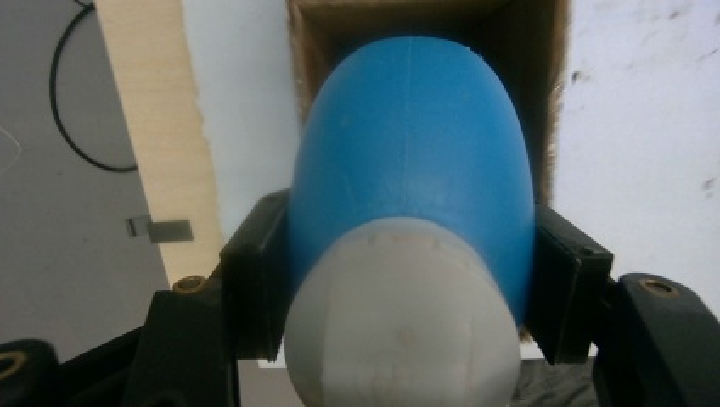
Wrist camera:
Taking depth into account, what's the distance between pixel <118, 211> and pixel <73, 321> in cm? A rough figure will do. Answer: About 43cm.
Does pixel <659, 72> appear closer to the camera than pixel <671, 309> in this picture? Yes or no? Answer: No.
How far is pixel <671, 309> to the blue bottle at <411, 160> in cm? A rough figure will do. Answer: About 5cm.
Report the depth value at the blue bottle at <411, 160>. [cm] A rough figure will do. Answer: About 7cm.
